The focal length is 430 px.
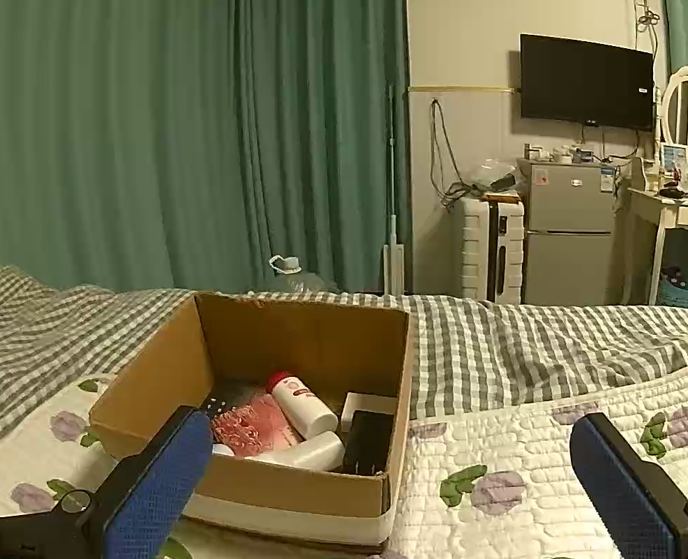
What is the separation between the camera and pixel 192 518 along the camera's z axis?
29.5 cm

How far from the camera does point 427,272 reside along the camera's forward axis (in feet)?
7.54

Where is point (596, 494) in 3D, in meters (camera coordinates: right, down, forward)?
(0.056, 0.049, 0.077)

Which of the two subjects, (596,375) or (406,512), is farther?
(596,375)

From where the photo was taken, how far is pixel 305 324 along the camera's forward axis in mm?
412

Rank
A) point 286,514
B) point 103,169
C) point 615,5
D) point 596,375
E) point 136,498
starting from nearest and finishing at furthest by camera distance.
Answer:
point 136,498 < point 286,514 < point 596,375 < point 103,169 < point 615,5

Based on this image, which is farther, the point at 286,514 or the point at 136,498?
the point at 286,514

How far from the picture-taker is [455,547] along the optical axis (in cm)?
26.3

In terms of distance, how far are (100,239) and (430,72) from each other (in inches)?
66.87

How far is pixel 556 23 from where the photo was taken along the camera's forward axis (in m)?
1.72

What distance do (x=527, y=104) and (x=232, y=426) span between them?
2038 millimetres

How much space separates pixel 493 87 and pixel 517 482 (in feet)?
6.76

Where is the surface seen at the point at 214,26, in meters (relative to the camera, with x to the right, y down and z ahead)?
(-0.700, -1.290, 1.876)

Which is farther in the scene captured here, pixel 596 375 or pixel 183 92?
pixel 183 92

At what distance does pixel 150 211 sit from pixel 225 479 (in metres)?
1.51

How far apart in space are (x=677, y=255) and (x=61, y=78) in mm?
2765

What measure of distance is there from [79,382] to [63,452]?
0.364ft

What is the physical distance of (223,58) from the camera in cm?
201.7

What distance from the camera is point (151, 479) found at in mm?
76

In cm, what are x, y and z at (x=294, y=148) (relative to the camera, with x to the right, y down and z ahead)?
(-27.8, -71.3, 227.2)

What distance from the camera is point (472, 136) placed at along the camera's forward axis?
2013 mm

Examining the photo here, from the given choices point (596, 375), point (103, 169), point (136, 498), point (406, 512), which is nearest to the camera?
point (136, 498)

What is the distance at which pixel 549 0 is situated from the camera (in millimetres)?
1686
